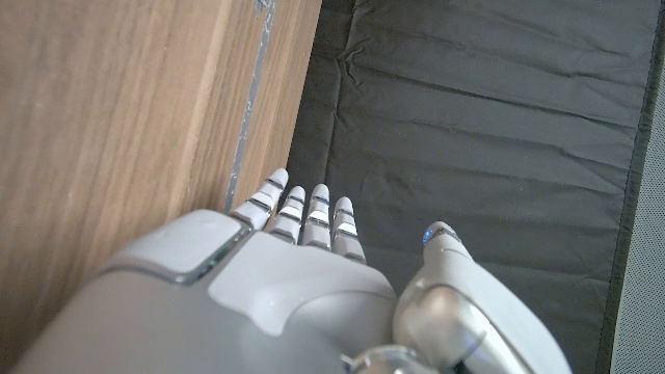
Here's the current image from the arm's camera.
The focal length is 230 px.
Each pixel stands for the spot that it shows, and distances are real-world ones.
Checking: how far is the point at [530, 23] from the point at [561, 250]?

Approximately 0.518 meters

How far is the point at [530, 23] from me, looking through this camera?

Approximately 0.565 meters

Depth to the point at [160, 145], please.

Approximately 0.126 meters

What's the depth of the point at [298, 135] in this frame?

Approximately 0.540 meters

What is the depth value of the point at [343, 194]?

Approximately 0.540 meters

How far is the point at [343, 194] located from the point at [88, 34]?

Approximately 0.473 meters

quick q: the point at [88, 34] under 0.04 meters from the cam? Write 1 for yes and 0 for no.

0

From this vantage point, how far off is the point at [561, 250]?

Approximately 0.559 meters

